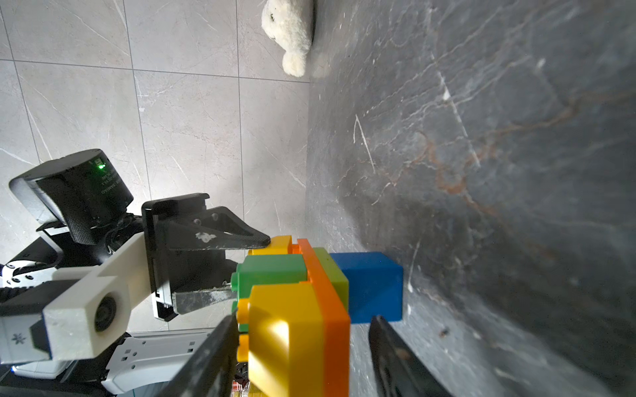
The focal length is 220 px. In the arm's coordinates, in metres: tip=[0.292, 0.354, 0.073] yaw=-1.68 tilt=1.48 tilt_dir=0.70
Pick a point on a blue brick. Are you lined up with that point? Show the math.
Blue brick: at (367, 285)
Where the gripper would land if lowered straight down: (444, 323)
Error right in the image ≈ -0.036 m
Error up in the image ≈ 0.013 m
Image right, in the arm's axes = (cos(yaw), sin(yaw)) = (cos(-1.68), sin(-1.68)) = (-0.109, -0.994)
Image up, in the arm's axes = (-sin(yaw), cos(yaw)) = (0.994, -0.109)
Move = error right × image right + error up × image up = -0.036 × (-0.109, -0.994) + 0.013 × (0.994, -0.109) = (0.017, 0.034) m
New position = tip + move = (0.292, 0.354) + (0.017, 0.034) = (0.309, 0.388) m
Length of the move = √(0.017² + 0.034²) = 0.038 m
Lined up (within 0.02 m)? 0.038 ≥ 0.02, so no
